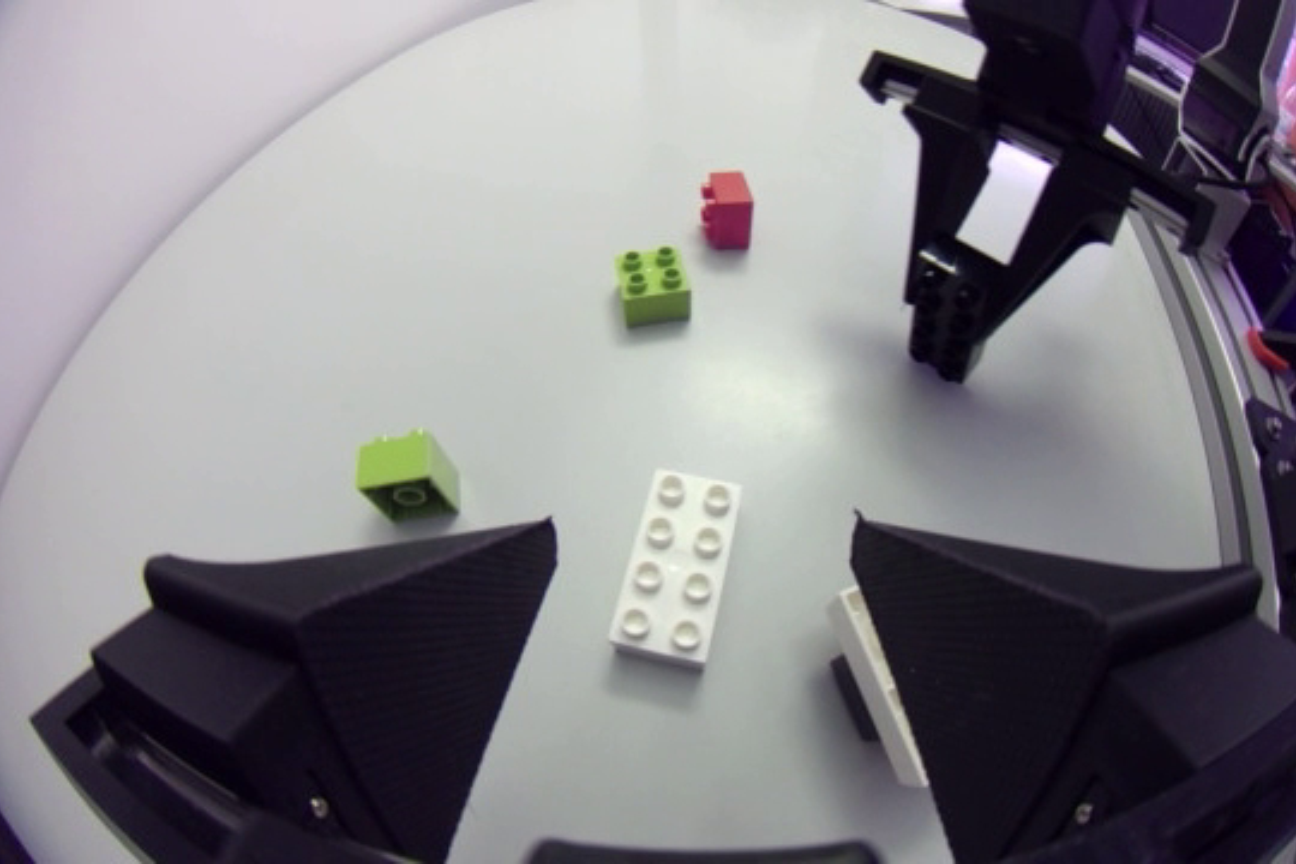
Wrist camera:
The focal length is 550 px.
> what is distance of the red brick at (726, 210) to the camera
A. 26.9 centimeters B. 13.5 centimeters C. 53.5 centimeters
A.
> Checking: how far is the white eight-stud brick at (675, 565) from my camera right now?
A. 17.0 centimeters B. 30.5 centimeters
A.
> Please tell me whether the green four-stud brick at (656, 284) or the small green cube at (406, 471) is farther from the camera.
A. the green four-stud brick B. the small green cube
A.
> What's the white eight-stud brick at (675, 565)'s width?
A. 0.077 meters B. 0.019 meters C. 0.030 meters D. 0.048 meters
C.
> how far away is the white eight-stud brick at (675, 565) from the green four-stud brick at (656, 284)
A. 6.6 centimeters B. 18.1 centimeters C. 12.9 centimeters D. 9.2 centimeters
C.
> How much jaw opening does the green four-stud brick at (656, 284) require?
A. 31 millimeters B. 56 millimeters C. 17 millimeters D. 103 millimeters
A.
